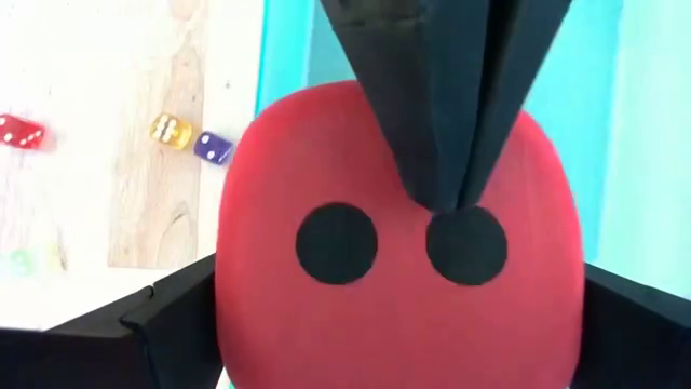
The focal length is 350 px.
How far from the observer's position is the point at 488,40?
5.2 cm

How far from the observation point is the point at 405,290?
2.74 inches

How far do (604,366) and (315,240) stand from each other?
66 mm

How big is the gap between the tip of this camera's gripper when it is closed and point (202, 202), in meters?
0.12

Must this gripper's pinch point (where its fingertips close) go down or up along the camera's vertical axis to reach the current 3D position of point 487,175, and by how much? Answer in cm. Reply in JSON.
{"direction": "up", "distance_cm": 2.2}

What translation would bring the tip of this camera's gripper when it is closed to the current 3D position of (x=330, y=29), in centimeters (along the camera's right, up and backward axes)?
(-1.9, 10.8, -7.8)

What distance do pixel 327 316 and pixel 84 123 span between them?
0.622 ft

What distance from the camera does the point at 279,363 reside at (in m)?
0.07

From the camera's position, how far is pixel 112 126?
0.610 feet

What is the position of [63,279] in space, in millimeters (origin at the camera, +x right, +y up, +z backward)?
(-152, -44, -185)

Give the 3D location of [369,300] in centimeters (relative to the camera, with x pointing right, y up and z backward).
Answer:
(0.5, -2.1, -7.0)

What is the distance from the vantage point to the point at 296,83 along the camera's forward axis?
18.8 centimetres

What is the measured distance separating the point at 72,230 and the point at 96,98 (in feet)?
0.24

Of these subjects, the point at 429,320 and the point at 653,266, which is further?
the point at 653,266

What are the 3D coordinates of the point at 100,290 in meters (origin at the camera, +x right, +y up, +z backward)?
(-0.132, -0.050, -0.186)

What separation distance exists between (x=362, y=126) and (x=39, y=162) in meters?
0.20

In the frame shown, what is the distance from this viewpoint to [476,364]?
0.225ft

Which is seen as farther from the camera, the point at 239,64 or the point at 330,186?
the point at 239,64

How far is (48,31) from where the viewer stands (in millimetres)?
185

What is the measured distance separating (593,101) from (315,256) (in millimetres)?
196

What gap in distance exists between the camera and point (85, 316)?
0.206 ft

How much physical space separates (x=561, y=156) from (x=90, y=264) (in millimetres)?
262

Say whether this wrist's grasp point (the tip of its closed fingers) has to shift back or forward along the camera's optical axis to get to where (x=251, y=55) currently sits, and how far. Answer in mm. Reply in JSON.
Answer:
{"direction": "forward", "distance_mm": 78}

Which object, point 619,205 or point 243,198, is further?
point 619,205

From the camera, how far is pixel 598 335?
7.4 centimetres
